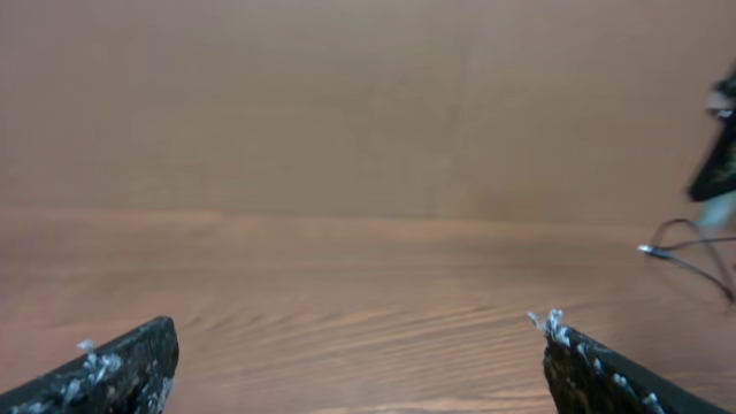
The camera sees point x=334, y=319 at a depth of forty centimetres.
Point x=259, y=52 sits fifty-three centimetres from the camera.
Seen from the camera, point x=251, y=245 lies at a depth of fifty-two centimetres.
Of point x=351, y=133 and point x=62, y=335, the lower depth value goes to point x=62, y=335.
